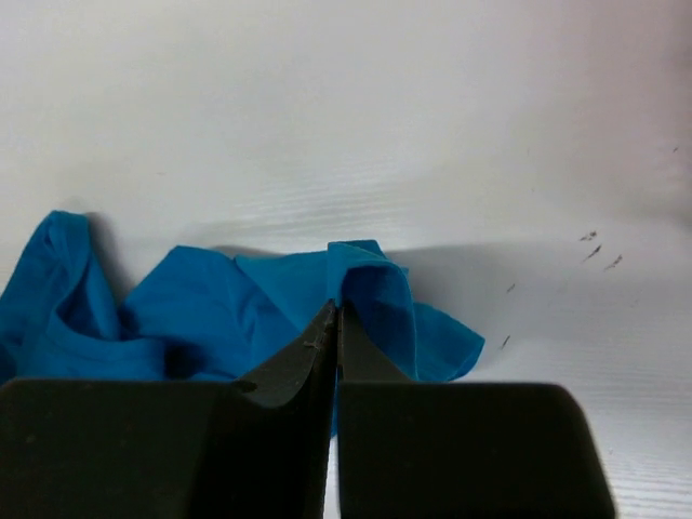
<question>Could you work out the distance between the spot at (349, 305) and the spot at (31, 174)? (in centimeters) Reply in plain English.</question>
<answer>Straight-line distance, the spot at (349, 305) to the spot at (31, 174): 41.4 cm.</answer>
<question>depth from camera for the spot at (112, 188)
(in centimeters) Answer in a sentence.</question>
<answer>Measured from the camera, the spot at (112, 188) is 37.5 cm away.</answer>
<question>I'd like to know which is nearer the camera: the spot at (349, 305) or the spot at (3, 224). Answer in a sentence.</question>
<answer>Looking at the spot at (349, 305) and the spot at (3, 224), the camera sits closer to the spot at (349, 305).</answer>
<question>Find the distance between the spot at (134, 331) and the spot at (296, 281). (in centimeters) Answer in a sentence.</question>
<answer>The spot at (296, 281) lies at a distance from the spot at (134, 331) of about 16.7 cm.</answer>
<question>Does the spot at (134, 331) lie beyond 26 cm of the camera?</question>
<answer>yes</answer>
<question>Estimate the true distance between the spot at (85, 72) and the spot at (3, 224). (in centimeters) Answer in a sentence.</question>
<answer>The distance separating the spot at (85, 72) and the spot at (3, 224) is roughly 16.8 cm.</answer>
